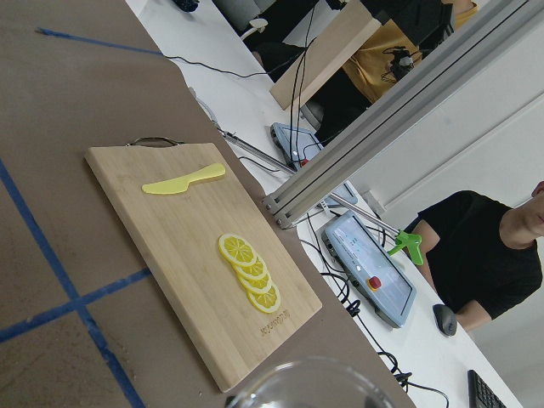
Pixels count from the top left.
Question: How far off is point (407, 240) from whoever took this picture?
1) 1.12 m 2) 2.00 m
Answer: 1)

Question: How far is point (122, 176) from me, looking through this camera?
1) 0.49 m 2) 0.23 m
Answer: 1)

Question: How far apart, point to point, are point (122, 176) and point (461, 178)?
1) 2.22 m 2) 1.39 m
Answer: 1)

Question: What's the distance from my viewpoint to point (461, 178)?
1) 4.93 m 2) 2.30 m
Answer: 2)

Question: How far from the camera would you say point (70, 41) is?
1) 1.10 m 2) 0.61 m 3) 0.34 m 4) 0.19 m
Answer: 2)

